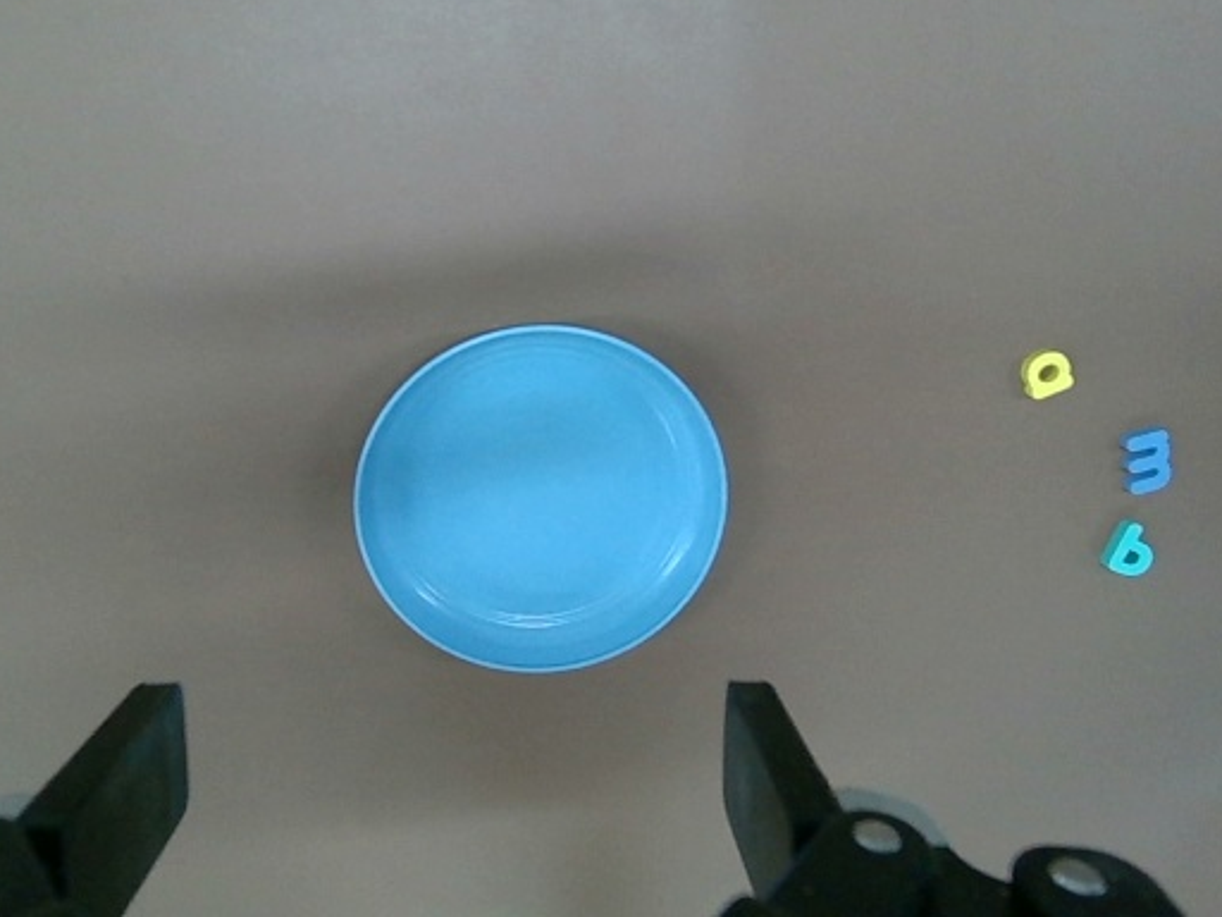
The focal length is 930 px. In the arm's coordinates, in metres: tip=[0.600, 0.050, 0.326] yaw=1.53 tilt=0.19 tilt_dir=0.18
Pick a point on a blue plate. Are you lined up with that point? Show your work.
Blue plate: at (542, 495)
Where the gripper would land: (467, 298)
Offset right in the picture ≈ 0.038 m
Offset up in the picture ≈ -0.111 m
Picture right, in the arm's axes = (cos(yaw), sin(yaw)) = (cos(1.53), sin(1.53)) = (0.041, 0.999)
Picture up, in the arm's axes = (-sin(yaw), cos(yaw)) = (-0.999, 0.041)
Move = offset right · picture right + offset up · picture up = 0.038 · (0.041, 0.999) + (-0.111) · (-0.999, 0.041) = (0.112, 0.033) m
New position = tip + move = (0.600, 0.050) + (0.112, 0.033) = (0.712, 0.083) m
Distance to move = √(0.112² + 0.033²) = 0.117 m
Lined up (within 0.02 m)? 0.117 ≥ 0.02, so no
